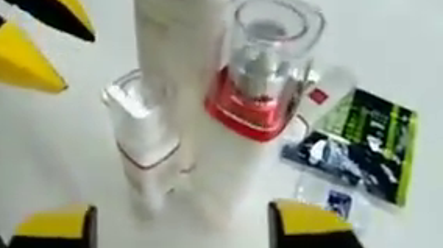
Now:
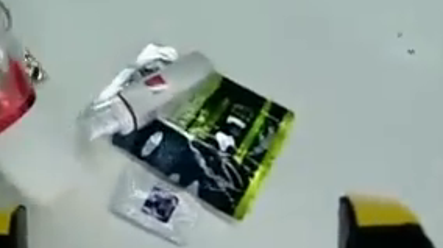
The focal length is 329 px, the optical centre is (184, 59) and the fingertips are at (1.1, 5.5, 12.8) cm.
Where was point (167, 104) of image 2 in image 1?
[325, 114]
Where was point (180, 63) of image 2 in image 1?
[326, 77]
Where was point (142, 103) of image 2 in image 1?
[311, 115]
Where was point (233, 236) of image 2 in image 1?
[399, 223]
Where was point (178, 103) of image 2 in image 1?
[329, 114]
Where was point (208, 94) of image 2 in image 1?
[349, 104]
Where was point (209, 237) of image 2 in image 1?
[384, 227]
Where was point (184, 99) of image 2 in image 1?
[334, 109]
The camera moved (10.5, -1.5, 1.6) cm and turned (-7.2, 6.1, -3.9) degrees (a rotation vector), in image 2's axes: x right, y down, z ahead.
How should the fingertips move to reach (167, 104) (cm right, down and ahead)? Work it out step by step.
Match in image 1: (325, 114)
Lens distortion: too large to triangulate
Depth by eye ≈ 26.1 cm
Right of the camera = (x - centre x) * depth / focal length = (167 - 184) * 26.1 / 329 = -1.3 cm
Down from the camera = (y - centre y) * depth / focal length = (104 - 59) * 26.1 / 329 = 3.6 cm
From the fingertips = (right, down, depth) - fingertips = (-1.3, 3.6, 26.1) - (1.1, 5.5, 12.8) = (-2.4, -1.9, 13.3) cm
Would the fingertips close on that exact spot? no
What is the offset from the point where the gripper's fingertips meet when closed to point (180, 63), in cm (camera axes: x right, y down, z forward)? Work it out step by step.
Match in image 1: (326, 77)
Lens distortion: too large to triangulate
Depth by eye ≈ 27.8 cm
Right of the camera = (x - centre x) * depth / focal length = (180 - 184) * 27.8 / 329 = -0.3 cm
Down from the camera = (y - centre y) * depth / focal length = (63 - 59) * 27.8 / 329 = 0.3 cm
From the fingertips = (right, down, depth) - fingertips = (-0.3, 0.3, 27.8) - (1.1, 5.5, 12.8) = (-1.4, -5.2, 15.0) cm
Would the fingertips close on that exact spot? no
